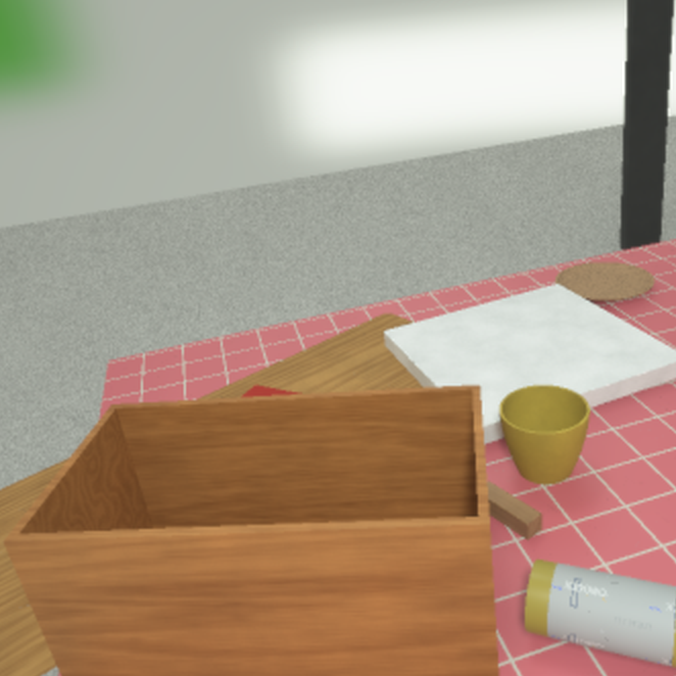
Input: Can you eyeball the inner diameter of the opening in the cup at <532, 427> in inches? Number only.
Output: 2.9
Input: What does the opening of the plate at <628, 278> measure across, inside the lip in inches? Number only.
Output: 5.0
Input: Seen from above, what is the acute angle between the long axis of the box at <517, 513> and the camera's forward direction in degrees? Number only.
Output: 31
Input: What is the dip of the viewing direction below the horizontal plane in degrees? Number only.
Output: 26
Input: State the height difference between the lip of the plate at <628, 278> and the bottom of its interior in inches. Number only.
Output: 0.3
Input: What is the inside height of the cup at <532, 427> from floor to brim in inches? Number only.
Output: 2.2
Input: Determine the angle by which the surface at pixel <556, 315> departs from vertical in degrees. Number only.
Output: 90
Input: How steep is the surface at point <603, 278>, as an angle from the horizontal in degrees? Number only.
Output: 2
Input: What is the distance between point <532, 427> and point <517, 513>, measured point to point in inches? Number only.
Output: 4.5
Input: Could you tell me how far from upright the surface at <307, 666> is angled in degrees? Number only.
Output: 0
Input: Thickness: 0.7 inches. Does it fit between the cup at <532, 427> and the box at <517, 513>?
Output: Yes
